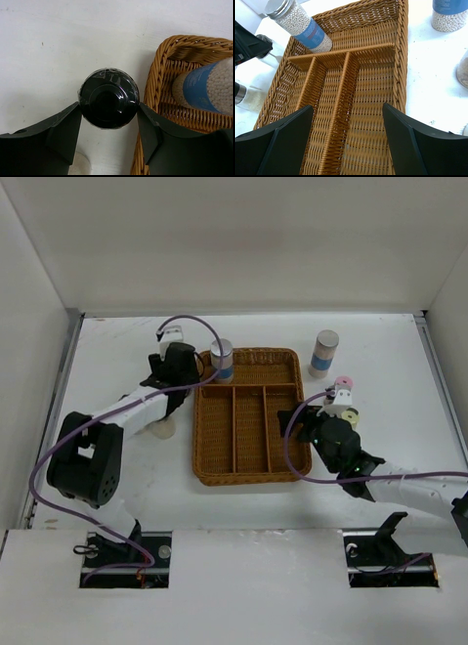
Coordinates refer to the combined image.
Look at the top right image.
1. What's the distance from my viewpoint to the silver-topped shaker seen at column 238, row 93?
0.33 m
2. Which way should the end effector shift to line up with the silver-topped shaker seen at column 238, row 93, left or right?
Left
